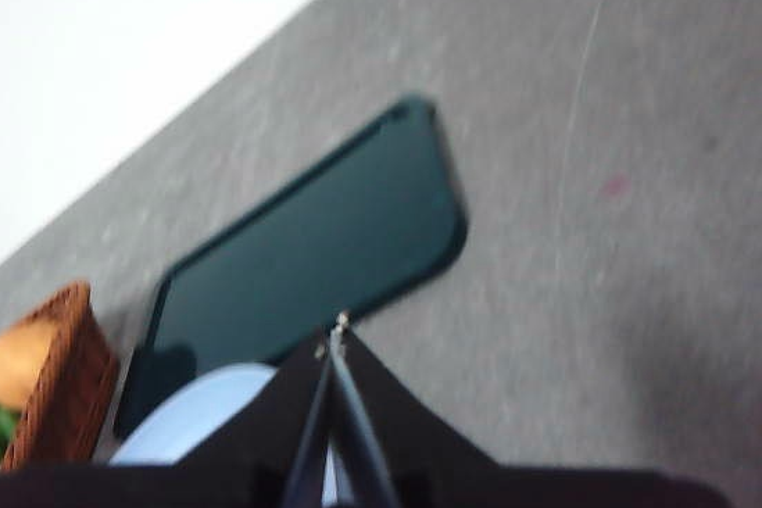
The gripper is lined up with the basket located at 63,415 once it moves 170 mm left and 185 mm down.
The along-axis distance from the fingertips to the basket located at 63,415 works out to 223 mm.
